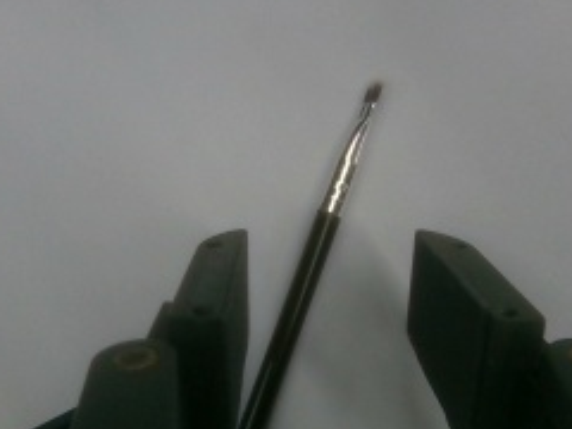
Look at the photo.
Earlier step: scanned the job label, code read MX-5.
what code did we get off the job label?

MX-5

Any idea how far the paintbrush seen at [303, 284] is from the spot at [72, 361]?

5.8 cm

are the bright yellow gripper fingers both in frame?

Both in frame, but they're dark, not yellow.

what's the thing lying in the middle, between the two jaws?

It's a thin brush with a dark handle and a shiny metal ferrule.

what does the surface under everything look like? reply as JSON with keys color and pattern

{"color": "light grey", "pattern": "plain"}

